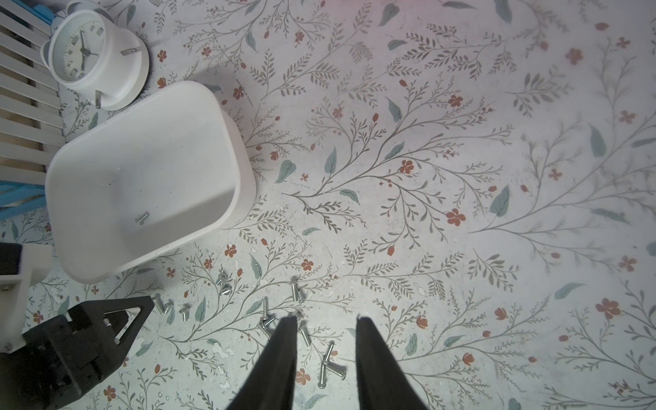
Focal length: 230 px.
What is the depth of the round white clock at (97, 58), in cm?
29.3
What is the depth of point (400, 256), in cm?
26.8
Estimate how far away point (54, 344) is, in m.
0.192
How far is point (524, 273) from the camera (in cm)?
24.6
